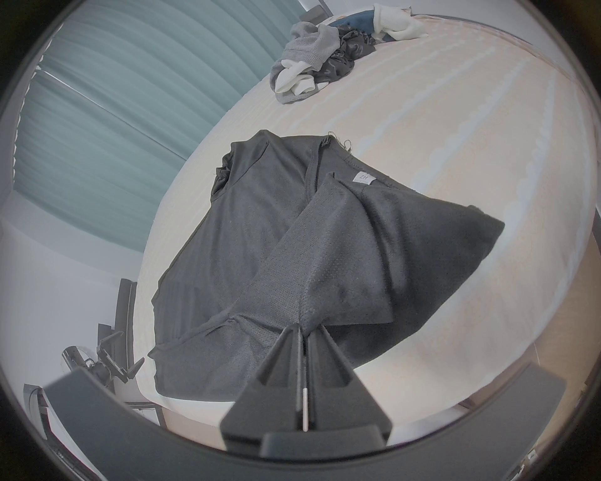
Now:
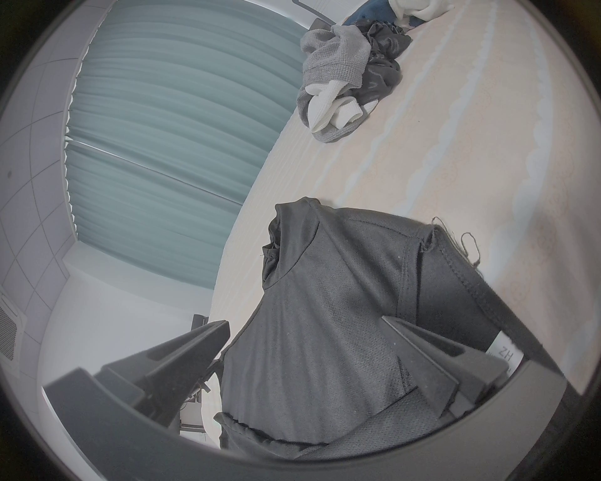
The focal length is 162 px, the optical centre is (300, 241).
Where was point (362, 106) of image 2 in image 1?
[316, 84]
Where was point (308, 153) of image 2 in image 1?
[267, 110]
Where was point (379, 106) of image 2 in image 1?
[327, 87]
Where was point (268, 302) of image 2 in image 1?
[214, 209]
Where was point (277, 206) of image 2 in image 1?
[233, 143]
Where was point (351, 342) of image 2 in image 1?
[278, 200]
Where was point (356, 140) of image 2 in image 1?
[305, 104]
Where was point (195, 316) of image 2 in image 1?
[123, 280]
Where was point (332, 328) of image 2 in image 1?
[266, 199]
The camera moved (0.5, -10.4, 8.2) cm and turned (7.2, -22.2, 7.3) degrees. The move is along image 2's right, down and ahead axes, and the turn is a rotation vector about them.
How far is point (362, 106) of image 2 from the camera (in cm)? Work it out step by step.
In image 1: (316, 84)
Lens distortion: too large to triangulate
Depth by eye ≈ 18.6 cm
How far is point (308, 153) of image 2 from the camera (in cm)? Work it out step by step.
In image 1: (267, 110)
Lens distortion: too large to triangulate
Depth by eye ≈ 33.7 cm
